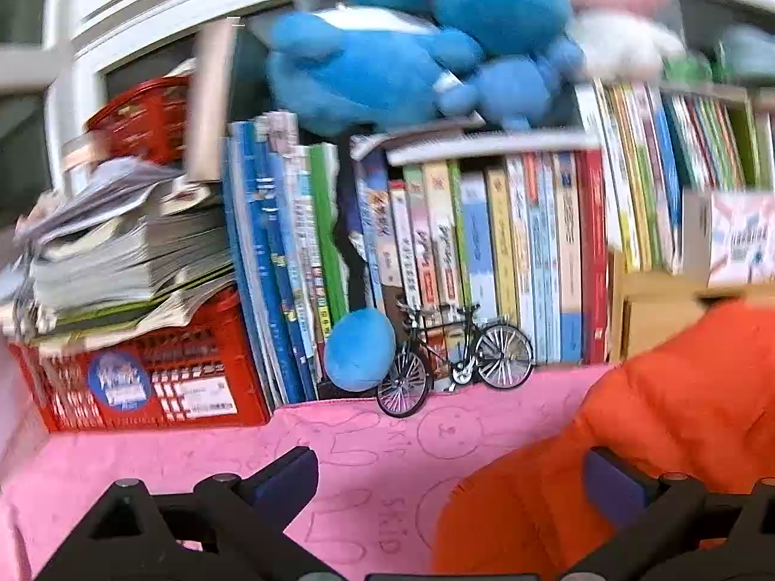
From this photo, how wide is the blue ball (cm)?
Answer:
6.0 cm
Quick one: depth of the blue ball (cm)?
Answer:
38.6 cm
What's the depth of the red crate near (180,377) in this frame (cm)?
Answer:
40.1 cm
